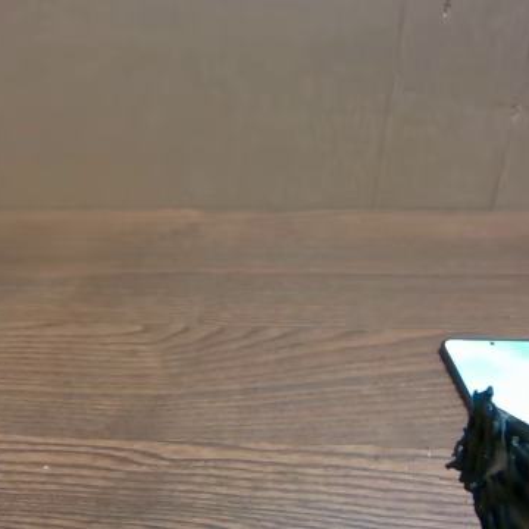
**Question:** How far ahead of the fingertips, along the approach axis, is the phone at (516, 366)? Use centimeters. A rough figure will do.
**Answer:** About 20 centimeters.

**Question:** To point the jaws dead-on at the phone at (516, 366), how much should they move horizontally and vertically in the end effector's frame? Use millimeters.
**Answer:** Right 223 millimeters, down 142 millimeters.

